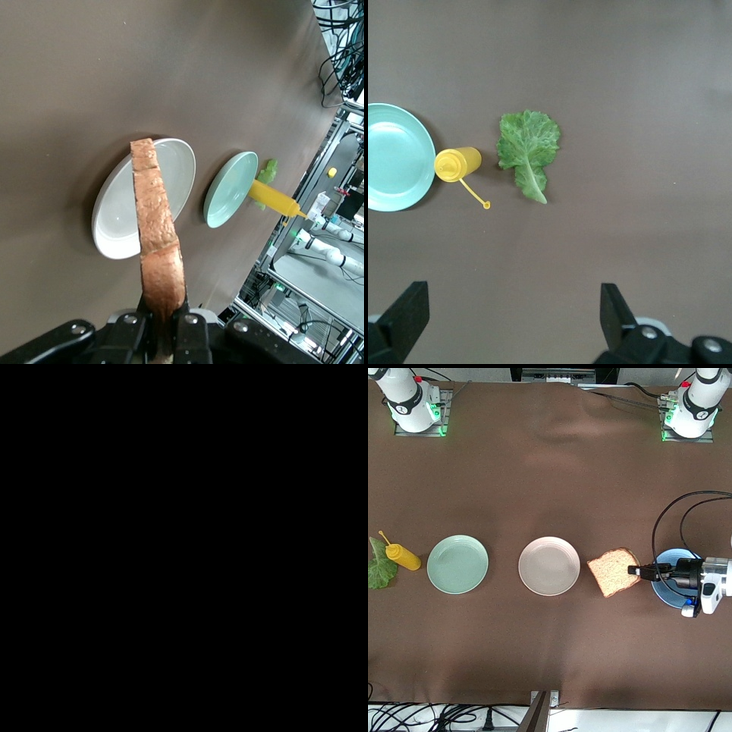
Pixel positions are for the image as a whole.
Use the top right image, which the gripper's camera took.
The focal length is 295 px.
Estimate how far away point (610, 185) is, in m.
0.561
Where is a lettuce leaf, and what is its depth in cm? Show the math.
Location: (529, 149)
Endpoints: (517, 186), (535, 111)
Size in pixels = sqrt((535 - 517)^2 + (186 - 111)^2) = 77 px
Real size ≈ 14.1 cm
Distance = focal length * real size / size in pixels = 295 * 14.1 / 77 = 54.0 cm
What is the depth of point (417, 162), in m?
0.552
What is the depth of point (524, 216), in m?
0.574
